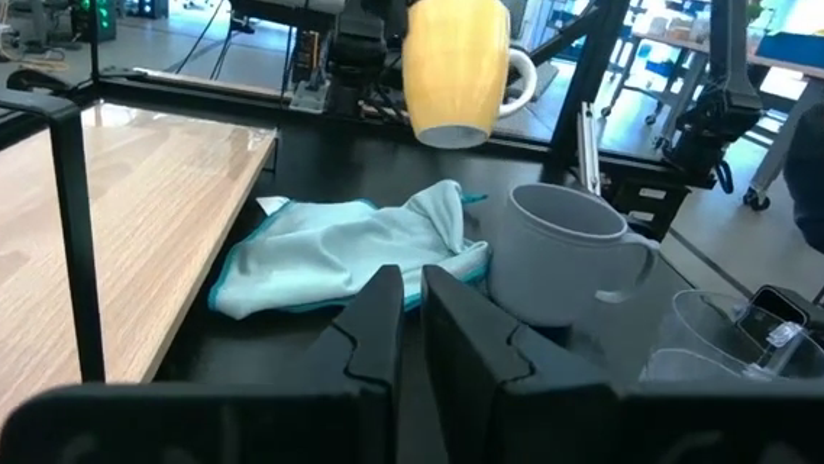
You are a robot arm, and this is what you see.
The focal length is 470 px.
Input: With y measured upward from the image's bottom edge, is the y of the orange mug greater than the y of the handle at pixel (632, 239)?
Output: Yes
Input: Compared with the spot now at the image centre, does the handle slip out of the picture later or earlier when the camera turns right?
Output: Later
Input: If you packed items into a bag while scanning the picture left to right, would the orange mug go in after the handle?
Output: No
Input: Trimming the image from the top edge downward, which of the orange mug or the handle stays visible longer?
Output: The handle
